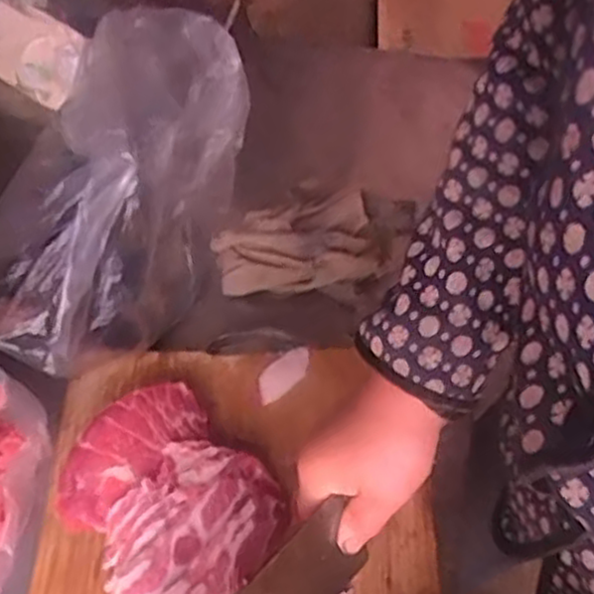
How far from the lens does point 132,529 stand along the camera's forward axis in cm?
52.9

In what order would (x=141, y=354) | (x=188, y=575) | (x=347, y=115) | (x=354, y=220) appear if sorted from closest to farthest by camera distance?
(x=188, y=575)
(x=141, y=354)
(x=354, y=220)
(x=347, y=115)

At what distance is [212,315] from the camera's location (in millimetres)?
685

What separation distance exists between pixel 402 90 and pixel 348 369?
36.9cm

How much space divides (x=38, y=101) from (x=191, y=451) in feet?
1.557

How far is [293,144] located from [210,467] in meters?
0.384

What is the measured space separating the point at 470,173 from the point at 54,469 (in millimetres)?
392

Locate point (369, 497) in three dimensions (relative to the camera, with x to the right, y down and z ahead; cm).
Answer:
(4.3, 11.8, 43.4)

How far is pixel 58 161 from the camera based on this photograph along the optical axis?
70.4cm

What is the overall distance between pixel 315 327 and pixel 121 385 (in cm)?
17.6

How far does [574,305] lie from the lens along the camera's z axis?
28.5 cm

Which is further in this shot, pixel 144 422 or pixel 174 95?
pixel 174 95

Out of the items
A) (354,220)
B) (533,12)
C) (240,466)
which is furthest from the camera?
(354,220)

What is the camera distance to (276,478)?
0.578 m

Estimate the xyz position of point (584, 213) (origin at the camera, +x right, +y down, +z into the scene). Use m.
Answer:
(0.102, -0.029, 0.272)

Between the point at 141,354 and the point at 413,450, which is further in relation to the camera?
the point at 141,354

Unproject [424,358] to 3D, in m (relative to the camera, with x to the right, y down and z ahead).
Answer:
(0.070, 0.034, 0.408)

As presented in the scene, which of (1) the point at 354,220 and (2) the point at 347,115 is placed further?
(2) the point at 347,115

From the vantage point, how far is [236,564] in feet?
1.678

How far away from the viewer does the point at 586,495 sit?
0.293 metres

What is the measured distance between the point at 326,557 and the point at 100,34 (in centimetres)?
49.8

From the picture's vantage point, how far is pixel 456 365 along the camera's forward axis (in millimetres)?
408

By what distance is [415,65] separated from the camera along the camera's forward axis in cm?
85.8
